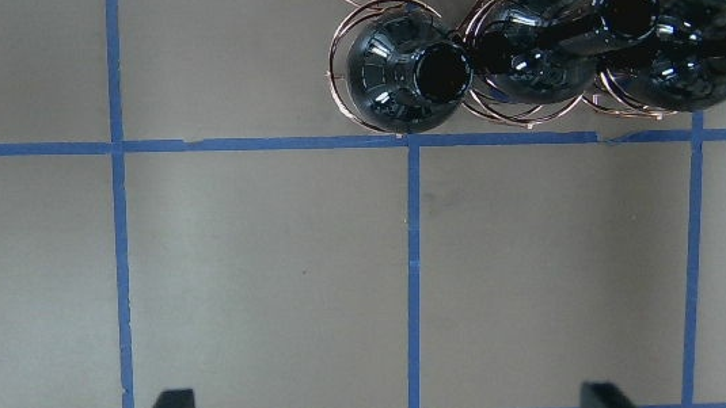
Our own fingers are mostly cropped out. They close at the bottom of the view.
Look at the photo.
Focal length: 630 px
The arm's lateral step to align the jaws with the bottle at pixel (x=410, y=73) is 19 millimeters right.
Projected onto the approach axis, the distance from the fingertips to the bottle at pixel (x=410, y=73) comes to 116 millimeters.
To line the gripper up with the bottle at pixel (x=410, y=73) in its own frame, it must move 89 millimeters up.
